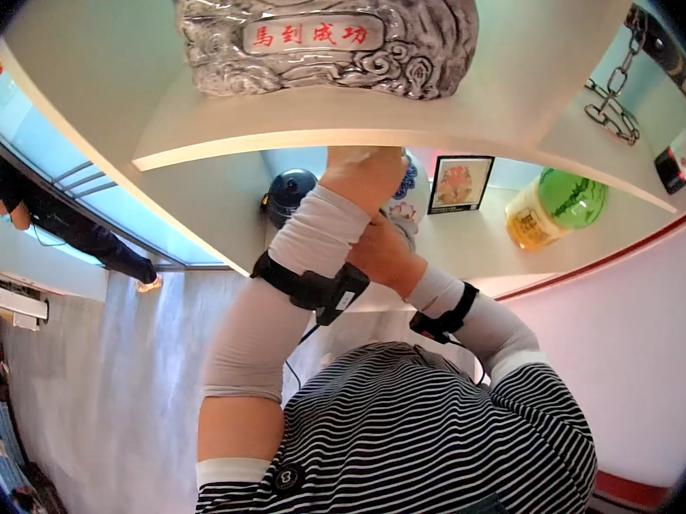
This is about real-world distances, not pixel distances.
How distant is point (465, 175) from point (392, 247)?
0.963 feet

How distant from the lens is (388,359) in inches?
14.56

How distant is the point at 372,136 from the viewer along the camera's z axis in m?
0.171

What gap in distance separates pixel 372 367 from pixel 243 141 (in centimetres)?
31.8

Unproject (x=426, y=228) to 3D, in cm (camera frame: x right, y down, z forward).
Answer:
(19.0, -6.5, 57.8)

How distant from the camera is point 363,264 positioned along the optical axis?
14.20 inches

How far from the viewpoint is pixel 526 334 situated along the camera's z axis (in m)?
0.291

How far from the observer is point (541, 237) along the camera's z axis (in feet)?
1.534

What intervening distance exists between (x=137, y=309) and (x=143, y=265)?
0.417m

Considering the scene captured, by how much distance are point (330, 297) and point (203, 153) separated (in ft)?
0.595

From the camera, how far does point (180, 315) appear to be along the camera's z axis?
4.312 ft

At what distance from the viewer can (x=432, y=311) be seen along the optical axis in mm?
358

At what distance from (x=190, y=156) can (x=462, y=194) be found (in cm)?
54.0

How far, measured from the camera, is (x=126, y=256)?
1131 mm

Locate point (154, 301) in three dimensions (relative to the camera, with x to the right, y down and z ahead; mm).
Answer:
(-1251, 296, 1411)

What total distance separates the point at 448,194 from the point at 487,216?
135mm

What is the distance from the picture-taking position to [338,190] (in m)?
0.230

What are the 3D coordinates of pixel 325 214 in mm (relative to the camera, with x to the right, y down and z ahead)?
(-15, -36, 221)
